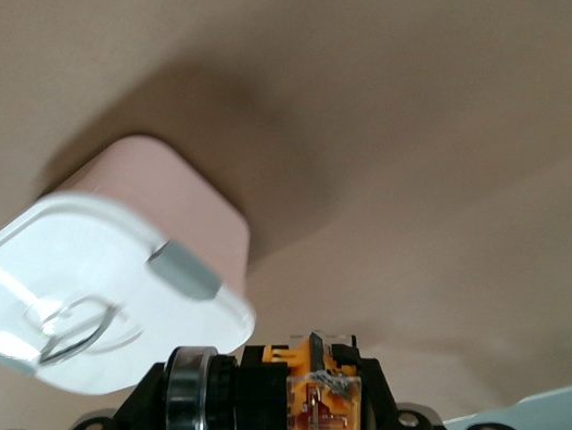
- From where this photo was taken, how far away is the small push-button switch at (268, 406)?
- 136mm
- Which of the point at (145, 0) and the point at (481, 144) is the camera farther from?
- The point at (481, 144)
- Give the 3D distance separating the small push-button switch at (268, 406) and the point at (48, 144).
- 451mm
- what's the real distance the point at (157, 54) to the point at (145, 0)
- 47mm
- The point at (157, 54): less than 200mm from camera?
- No
- Tell me how far into the scene the point at (48, 144) sits, measured from the camera.
- 475mm
